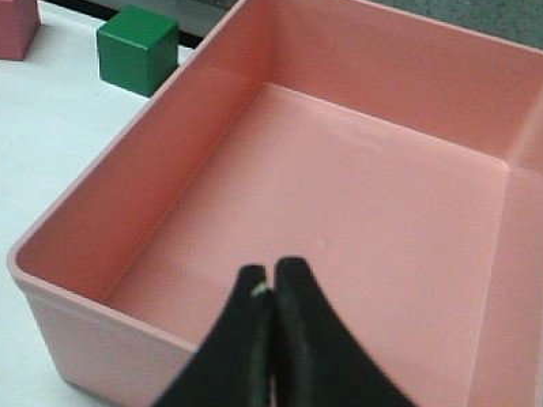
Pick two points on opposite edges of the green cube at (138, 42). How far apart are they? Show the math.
Actual span ≈ 6.7 cm
Edge pixels: (123, 88), (149, 12)
Span in pixels = √((149 − 123)² + (88 − 12)²) = 80 px
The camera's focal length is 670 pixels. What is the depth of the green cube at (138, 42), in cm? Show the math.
Distance from the camera = focal length × actual span ÷ span in pixels = 670 × 6.7 ÷ 80 = 56.1 cm
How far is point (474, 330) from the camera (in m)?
0.415
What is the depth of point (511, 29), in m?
0.518
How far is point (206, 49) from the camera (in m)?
0.443
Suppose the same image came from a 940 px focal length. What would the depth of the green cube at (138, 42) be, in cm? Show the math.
Distance from the camera = focal length × actual span ÷ span in pixels = 940 × 6.7 ÷ 80 = 78.7 cm
